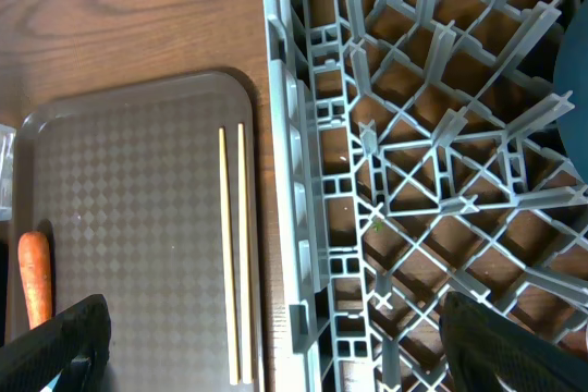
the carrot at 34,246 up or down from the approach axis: Down
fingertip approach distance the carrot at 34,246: 24.8 cm
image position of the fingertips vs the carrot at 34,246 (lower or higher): Lower
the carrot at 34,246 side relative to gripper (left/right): Left
